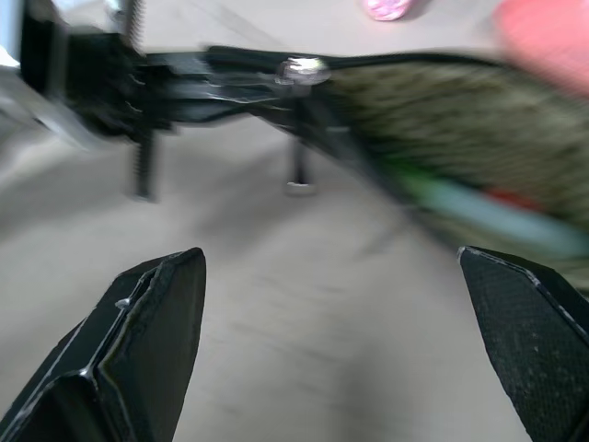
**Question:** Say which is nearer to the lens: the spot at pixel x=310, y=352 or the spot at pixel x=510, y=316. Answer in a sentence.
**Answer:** The nearer one is the spot at pixel x=510, y=316.

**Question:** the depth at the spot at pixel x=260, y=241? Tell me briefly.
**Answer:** Looks like 237 mm.

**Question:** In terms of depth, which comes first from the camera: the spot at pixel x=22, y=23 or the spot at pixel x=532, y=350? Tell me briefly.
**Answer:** The spot at pixel x=532, y=350, I think.

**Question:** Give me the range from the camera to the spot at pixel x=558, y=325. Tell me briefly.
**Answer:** Roughly 63 mm.

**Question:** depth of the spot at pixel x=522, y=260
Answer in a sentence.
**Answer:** It's about 79 mm away.

